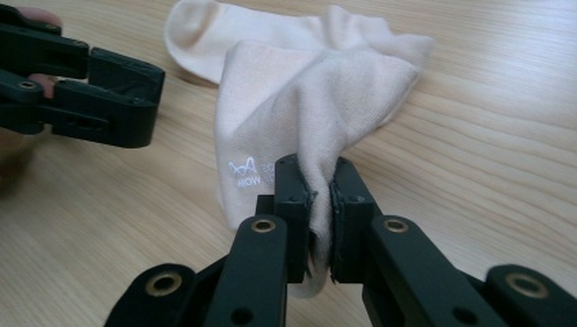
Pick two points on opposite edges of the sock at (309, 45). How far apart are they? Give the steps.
Actual span ≈ 16.7 cm
Edges: (164, 39), (421, 50)
Span in the image = √((421 - 164)² + (50 - 39)²) = 257 px
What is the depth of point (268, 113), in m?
0.12
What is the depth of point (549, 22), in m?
0.18
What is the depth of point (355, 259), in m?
0.08
